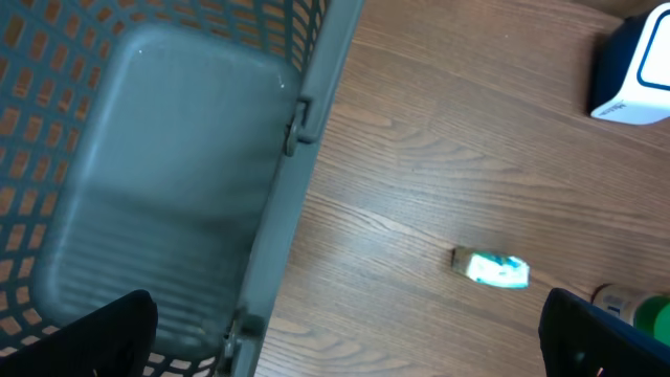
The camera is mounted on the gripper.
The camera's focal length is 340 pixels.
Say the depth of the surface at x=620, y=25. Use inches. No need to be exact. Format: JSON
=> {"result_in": 17}
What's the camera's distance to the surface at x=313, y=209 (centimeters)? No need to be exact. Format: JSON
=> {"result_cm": 43}
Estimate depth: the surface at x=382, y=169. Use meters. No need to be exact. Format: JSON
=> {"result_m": 0.44}
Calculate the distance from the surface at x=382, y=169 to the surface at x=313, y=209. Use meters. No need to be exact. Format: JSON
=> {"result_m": 0.10}
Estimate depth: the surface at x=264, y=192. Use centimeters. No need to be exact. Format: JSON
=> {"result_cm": 40}
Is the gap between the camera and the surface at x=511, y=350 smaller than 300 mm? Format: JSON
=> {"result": false}
